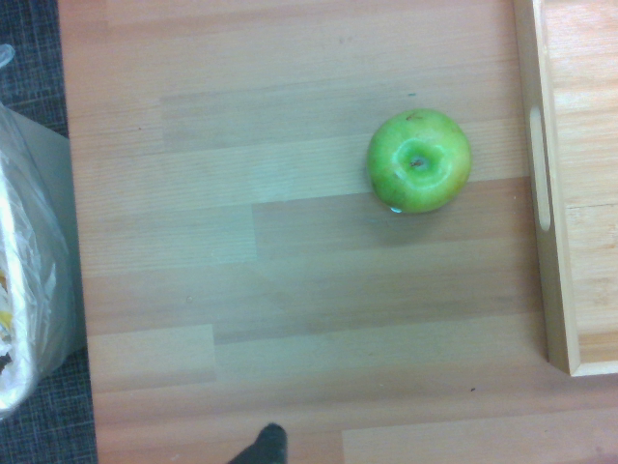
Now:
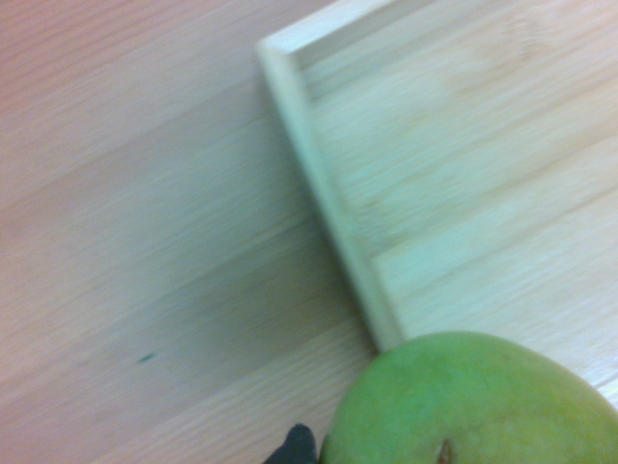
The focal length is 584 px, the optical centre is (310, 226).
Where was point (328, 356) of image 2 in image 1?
[516, 128]
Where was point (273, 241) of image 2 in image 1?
[513, 66]
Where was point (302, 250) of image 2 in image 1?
[523, 77]
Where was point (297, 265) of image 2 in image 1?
[519, 82]
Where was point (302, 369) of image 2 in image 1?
[502, 127]
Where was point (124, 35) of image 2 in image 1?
out of view
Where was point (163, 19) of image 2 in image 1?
out of view
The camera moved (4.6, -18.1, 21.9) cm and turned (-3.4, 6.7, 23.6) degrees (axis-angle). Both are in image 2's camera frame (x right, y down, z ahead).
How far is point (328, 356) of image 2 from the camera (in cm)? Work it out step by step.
Same point in image 1: (516, 128)
Lens distortion: small
Without the rotation = (516, 128) rotated by (3.4, -6.7, -23.6) degrees = (384, 36)
Disparity in y = 36 - 356 = -320 px
Pixels from centre = 36 - 226 = -190 px
Depth = (focal length · move down - pixels from centre · move ahead) / disparity = (584 · (-18.1) - (-190) · 21.9) / (-320) = (-10570.4 - (-4161)) / (-320) = -6409.4 / (-320) = 20.0 cm
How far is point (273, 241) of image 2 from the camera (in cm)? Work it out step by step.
Same point in image 1: (513, 66)
Lens distortion: small
Without the rotation = (513, 66) rotated by (3.4, -6.7, -23.6) degrees = (358, -21)
Disparity in y = -21 - 241 = -262 px
Pixels from centre = -21 - 226 = -247 px
Depth = (focal length · move down - pixels from centre · move ahead) / disparity = (584 · (-18.1) - (-247) · 21.9) / (-262) = (-10570.4 - (-5409.3)) / (-262) = -5161.1 / (-262) = 19.7 cm
